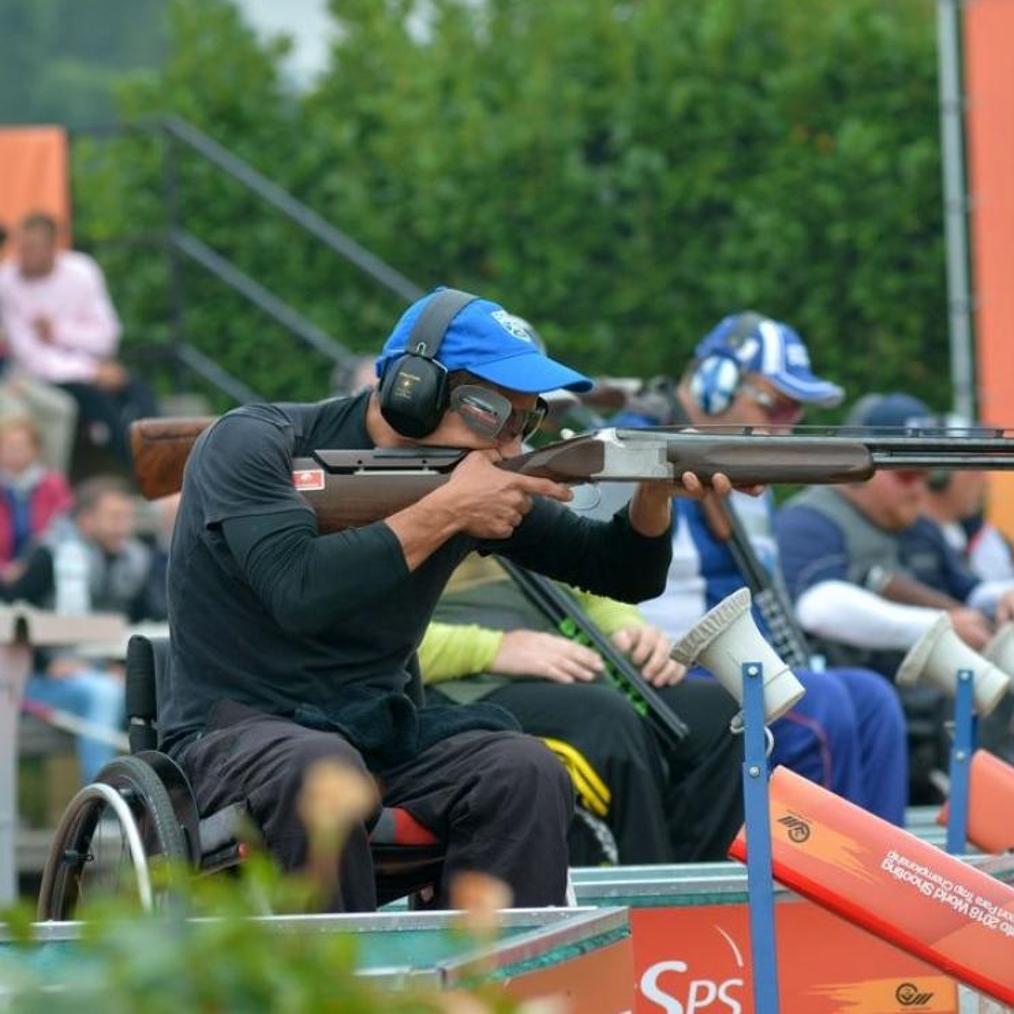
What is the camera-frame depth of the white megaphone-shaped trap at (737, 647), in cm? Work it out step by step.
Edges: (702, 616), (791, 709)
Real size across the line of sight: about 22.8 cm
Size in pixels = sqrt((791 - 702)^2 + (709 - 616)^2) = 129 px
Focal length: about 5440 px
Depth = focal length * real size / size in pixels = 5440 * 22.8 / 129 = 961.5 cm
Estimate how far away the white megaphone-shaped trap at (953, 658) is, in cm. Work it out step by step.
Edges: (915, 641), (992, 711)
Real size across the line of sight: about 25.2 cm
Size in pixels = sqrt((992 - 915)^2 + (711 - 641)^2) = 104 px
Depth = focal length * real size / size in pixels = 5440 * 25.2 / 104 = 1318.2 cm
